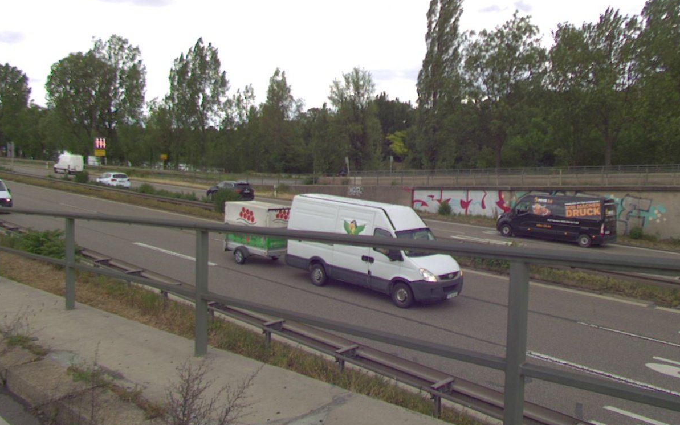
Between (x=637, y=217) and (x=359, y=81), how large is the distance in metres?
41.8

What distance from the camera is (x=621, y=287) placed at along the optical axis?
1815cm

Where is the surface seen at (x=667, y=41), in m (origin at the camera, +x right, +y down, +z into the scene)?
(21.13, -10.72, 35.02)

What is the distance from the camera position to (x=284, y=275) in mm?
18776

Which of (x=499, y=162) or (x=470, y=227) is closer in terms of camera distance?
(x=470, y=227)

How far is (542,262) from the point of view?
19812 mm

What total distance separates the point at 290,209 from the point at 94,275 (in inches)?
235

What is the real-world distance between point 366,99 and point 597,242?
39.4 metres

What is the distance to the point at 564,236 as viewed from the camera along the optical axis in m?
28.4

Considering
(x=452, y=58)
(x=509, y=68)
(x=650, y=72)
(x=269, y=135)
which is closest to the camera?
(x=650, y=72)

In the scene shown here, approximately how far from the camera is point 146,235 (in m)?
27.5

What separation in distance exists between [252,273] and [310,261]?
2798 millimetres

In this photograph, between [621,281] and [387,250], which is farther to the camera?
[621,281]

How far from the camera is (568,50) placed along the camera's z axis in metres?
42.1

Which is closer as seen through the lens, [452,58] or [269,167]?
[452,58]

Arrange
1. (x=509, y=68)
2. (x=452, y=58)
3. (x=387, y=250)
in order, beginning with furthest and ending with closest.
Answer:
(x=452, y=58) > (x=509, y=68) > (x=387, y=250)

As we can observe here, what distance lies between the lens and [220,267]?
20.3 metres

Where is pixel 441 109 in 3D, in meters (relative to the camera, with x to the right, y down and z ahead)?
(9.20, -9.12, 50.55)

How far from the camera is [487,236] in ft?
103

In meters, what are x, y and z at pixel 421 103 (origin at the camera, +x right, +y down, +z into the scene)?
(8.26, -10.66, 56.59)

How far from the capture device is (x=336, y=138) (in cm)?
6896

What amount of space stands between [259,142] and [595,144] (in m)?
44.9

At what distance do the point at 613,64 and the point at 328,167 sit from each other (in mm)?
36737
